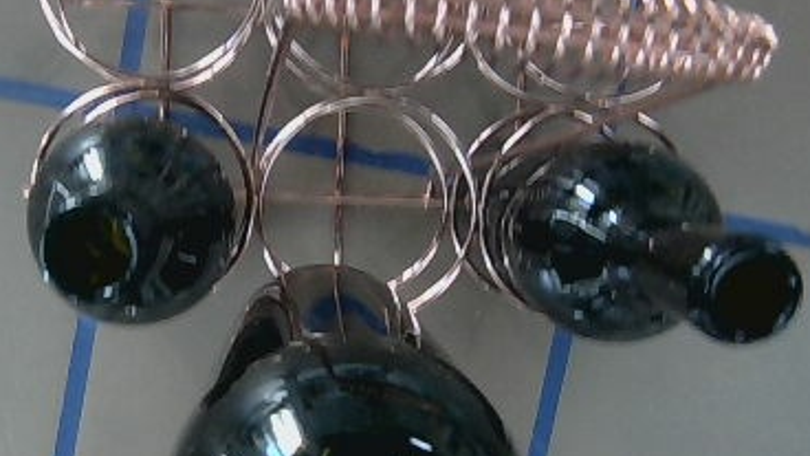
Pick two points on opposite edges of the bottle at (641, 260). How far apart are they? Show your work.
True size ≈ 6.6 cm
Endpoints: (640, 338), (643, 144)
Size in pixels = √((643 − 640)² + (338 − 144)²) = 194 px
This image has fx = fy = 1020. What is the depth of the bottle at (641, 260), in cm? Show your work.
Distance = focal length × true size ÷ size in pixels = 1020 × 6.6 ÷ 194 = 34.7 cm
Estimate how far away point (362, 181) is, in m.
0.498
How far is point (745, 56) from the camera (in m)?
0.191
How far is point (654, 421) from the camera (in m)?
0.521
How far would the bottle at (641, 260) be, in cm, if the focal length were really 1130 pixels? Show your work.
Distance = focal length × true size ÷ size in pixels = 1130 × 6.6 ÷ 194 = 38.4 cm
